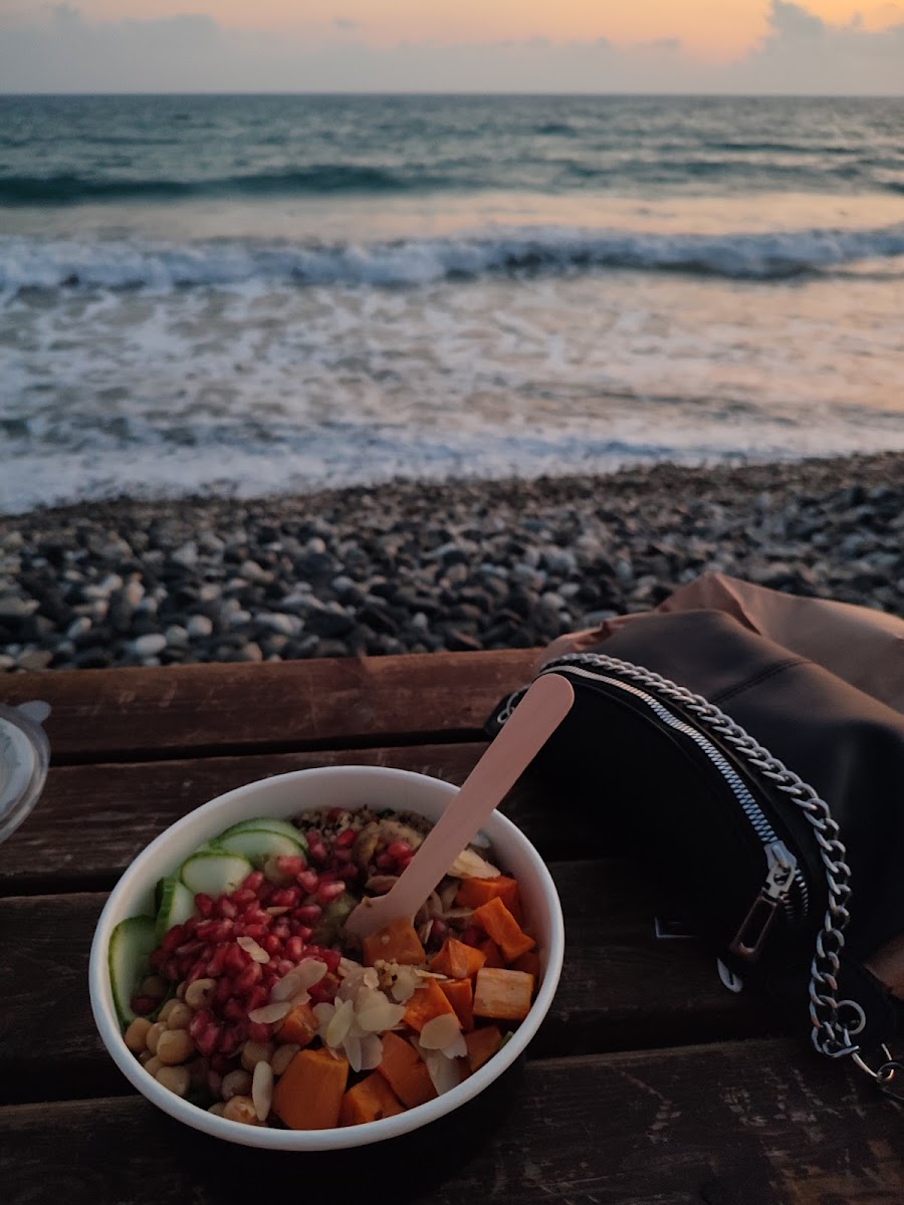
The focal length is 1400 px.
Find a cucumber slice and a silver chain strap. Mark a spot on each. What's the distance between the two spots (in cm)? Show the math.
Cucumber slice: at (129, 960), depth ≈ 47.0 cm
Silver chain strap: at (826, 833), depth ≈ 51.1 cm
Gap in the image plane ≈ 24.7 cm
Depth gap = 51.1 − 47.0 = 4.1 cm
Straight-line distance = √(gap in the image plane² + depth gap²) = √(24.7² + 4.1²) = 25.0 cm
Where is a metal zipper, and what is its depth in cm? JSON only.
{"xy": [751, 809], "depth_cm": 51.7}
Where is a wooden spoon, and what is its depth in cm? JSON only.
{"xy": [470, 803], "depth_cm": 47.0}
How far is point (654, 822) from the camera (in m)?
0.56
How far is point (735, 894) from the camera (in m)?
0.52
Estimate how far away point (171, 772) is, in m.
0.64
